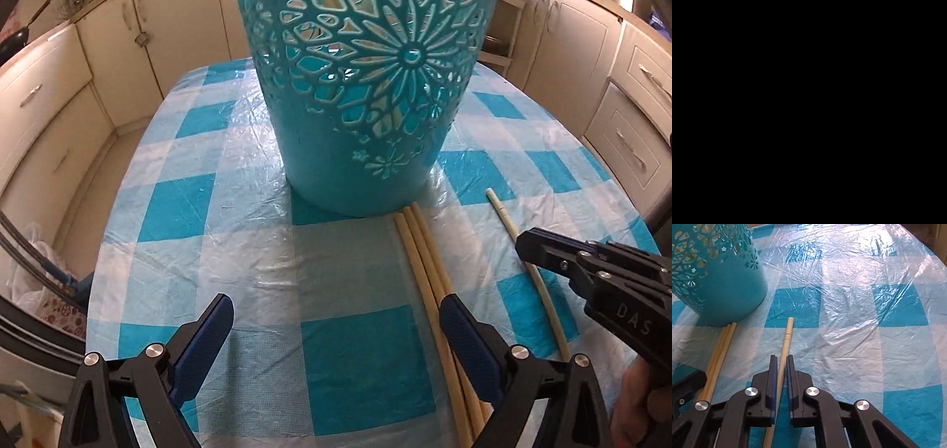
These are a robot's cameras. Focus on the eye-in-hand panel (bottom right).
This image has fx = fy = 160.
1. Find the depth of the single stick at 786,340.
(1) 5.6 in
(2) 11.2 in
1
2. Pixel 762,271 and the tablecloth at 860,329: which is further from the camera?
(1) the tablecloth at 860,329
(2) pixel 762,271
2
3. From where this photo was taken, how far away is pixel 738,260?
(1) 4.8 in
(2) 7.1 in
1
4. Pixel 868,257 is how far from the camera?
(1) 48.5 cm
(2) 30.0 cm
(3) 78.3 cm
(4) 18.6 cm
4
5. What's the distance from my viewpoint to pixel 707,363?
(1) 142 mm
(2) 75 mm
1
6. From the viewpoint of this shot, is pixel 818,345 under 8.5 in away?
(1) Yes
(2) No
1
